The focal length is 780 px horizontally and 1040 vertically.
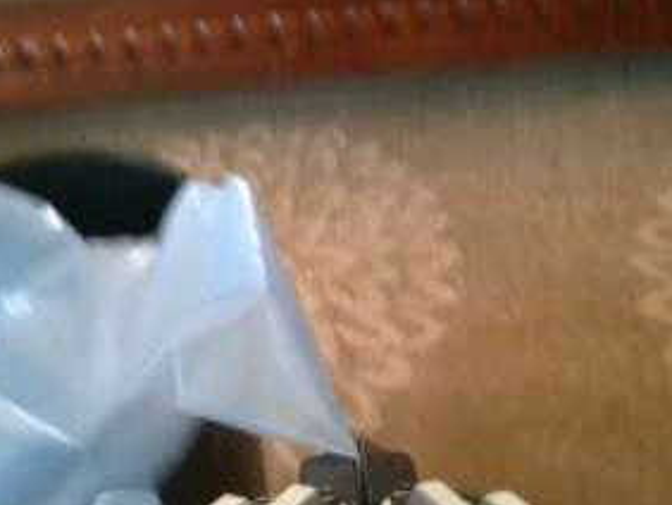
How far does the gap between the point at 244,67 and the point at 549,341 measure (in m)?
0.39

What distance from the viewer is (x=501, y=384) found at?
63.2 centimetres

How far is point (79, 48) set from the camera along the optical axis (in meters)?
0.83

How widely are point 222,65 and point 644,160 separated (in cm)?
45.1

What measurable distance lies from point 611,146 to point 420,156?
203 mm

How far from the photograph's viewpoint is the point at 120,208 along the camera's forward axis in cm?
40.6

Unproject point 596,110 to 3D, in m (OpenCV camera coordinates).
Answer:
(0.296, -0.122, 0.891)

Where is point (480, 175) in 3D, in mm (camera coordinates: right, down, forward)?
(152, -63, 830)

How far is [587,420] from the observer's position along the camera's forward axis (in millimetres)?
598

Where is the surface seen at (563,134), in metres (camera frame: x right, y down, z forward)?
(0.250, -0.099, 0.864)

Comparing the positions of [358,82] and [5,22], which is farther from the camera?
[358,82]

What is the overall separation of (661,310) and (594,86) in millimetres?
316

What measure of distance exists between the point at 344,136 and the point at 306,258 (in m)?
0.18

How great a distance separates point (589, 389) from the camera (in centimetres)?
62.0

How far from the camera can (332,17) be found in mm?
811

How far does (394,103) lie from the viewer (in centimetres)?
95.4

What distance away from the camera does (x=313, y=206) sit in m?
0.83

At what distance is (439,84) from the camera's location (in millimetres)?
971

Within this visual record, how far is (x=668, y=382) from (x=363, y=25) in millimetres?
395
